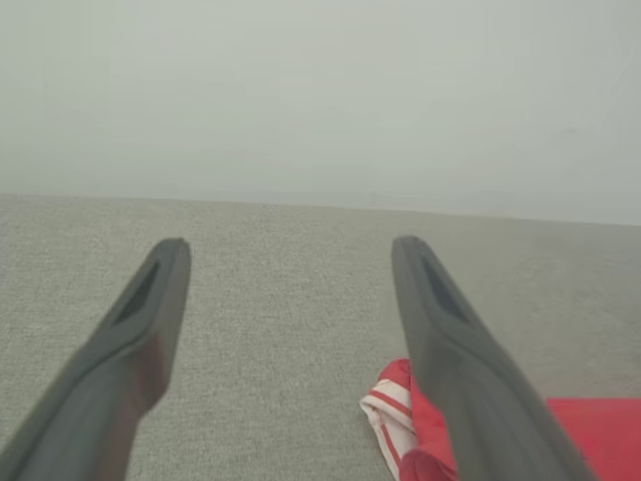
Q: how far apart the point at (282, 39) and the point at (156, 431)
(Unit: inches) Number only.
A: 18.2
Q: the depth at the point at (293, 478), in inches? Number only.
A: 9.4
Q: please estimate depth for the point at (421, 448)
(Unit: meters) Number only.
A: 0.243
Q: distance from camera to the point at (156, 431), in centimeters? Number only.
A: 24.7
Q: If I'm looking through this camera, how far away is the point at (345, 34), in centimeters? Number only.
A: 59.1
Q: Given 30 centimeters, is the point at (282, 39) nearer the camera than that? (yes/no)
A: No.
